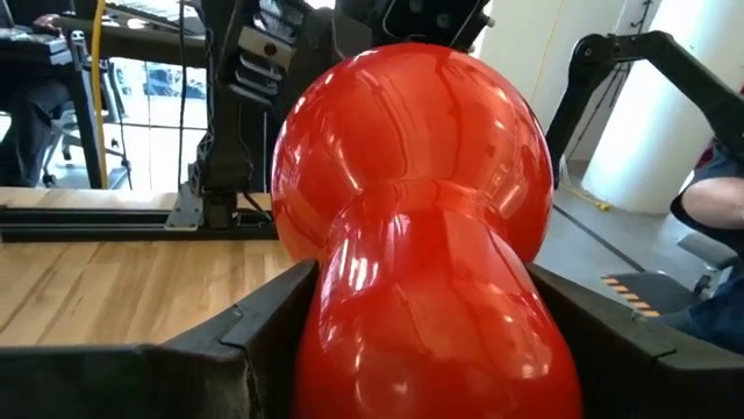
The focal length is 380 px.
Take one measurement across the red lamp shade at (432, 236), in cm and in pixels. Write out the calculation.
True size ≈ 8.1 cm
Endpoints: (289, 251), (546, 225)
Size in the image = √((546 − 289)² + (251 − 225)²) = 258 px
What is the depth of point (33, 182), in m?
1.93
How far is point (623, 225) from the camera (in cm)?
284.4
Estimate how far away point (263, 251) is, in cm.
63.8
